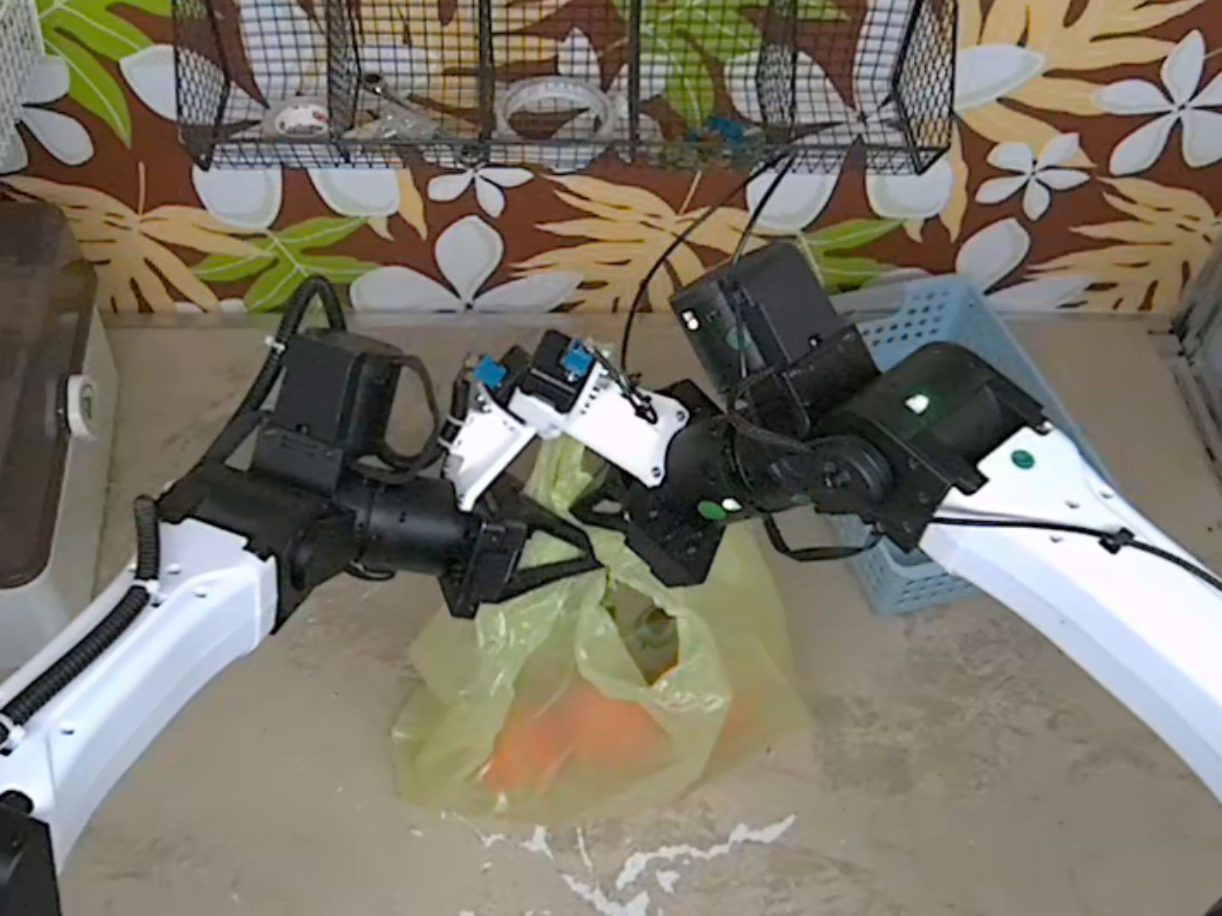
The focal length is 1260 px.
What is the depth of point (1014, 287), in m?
1.243
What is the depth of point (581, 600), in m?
0.763
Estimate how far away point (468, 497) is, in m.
0.709
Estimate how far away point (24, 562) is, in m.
0.888
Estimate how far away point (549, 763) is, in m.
0.850
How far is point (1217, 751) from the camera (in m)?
0.479
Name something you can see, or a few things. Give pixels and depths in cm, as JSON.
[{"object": "black wire basket", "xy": [492, 33], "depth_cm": 98.8}]
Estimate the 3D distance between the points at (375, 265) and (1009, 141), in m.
0.592
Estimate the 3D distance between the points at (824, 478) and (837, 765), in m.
0.465
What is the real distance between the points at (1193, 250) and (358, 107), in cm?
79.7
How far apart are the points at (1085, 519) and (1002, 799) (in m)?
0.499
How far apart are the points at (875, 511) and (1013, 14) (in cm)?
65.0
